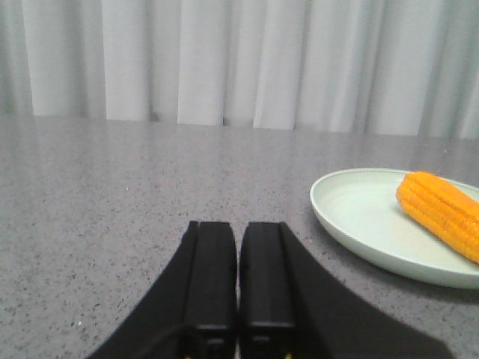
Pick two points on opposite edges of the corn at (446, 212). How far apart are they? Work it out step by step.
Actual span ≈ 4.4 cm
Edge pixels: (433, 233), (461, 190)
Span in the image = sqrt((461 - 433)^2 + (233 - 190)^2) = 51 px
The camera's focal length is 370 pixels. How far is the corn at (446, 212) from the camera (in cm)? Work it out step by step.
Depth = focal length * actual span / span in the image = 370 * 4.4 / 51 = 31.9 cm
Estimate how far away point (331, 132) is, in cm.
70.7
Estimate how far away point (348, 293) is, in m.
0.076
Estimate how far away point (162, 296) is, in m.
0.077
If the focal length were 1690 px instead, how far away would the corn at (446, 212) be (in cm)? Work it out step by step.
Depth = focal length * actual span / span in the image = 1690 * 4.4 / 51 = 145.8 cm
